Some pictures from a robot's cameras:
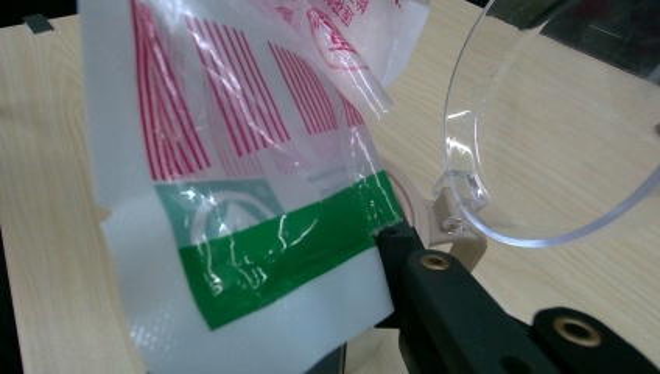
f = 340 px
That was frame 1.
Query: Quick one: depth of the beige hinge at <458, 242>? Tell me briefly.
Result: Its depth is about 5.3 in.
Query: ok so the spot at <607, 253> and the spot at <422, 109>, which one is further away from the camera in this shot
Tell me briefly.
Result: Probably the spot at <422, 109>.
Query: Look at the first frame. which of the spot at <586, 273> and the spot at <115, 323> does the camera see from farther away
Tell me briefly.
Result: Farther: the spot at <586, 273>
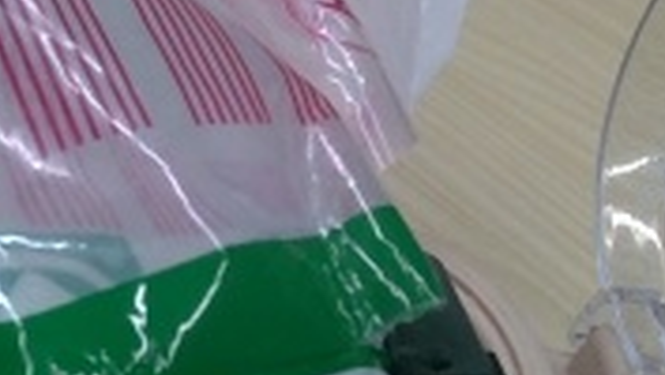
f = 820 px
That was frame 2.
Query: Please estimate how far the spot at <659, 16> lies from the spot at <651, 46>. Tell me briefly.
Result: About 0.2 in, straight-line.
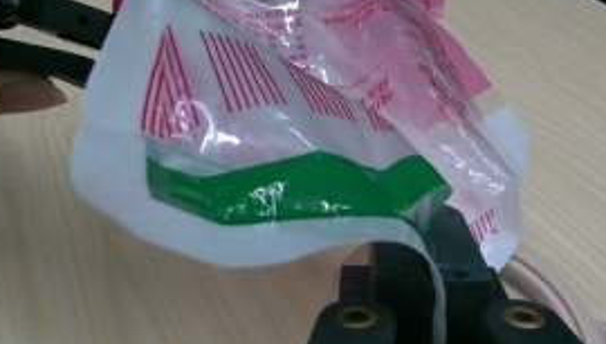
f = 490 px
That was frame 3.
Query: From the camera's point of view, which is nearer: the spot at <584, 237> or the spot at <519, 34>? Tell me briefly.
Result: The spot at <584, 237>, it seems.
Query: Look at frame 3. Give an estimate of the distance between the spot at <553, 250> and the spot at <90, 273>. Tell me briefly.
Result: Looks like 9.6 in.
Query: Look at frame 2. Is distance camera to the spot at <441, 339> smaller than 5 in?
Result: yes
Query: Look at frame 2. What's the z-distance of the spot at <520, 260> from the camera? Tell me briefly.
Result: About 11.2 in from the camera.
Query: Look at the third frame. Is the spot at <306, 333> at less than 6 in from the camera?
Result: no
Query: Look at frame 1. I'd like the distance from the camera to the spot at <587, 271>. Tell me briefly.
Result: I'd say 8.8 in.
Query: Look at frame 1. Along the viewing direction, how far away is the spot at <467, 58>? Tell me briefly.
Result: Maybe 4.7 in.
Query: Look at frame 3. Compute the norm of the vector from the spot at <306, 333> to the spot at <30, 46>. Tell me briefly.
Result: About 6.0 in.
